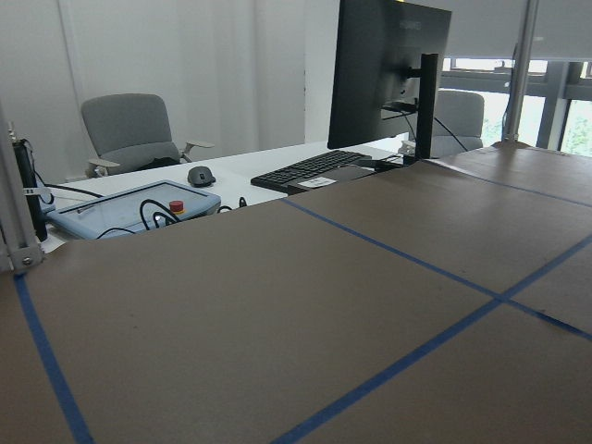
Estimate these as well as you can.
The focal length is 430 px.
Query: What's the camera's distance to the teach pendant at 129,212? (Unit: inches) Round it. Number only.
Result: 33
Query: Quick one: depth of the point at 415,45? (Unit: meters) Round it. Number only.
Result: 1.01
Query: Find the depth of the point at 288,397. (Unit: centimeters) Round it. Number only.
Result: 33
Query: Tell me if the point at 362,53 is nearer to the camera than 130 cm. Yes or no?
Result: Yes.
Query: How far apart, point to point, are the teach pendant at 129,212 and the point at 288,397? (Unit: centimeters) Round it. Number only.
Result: 62
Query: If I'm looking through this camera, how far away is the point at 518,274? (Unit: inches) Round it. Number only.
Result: 20
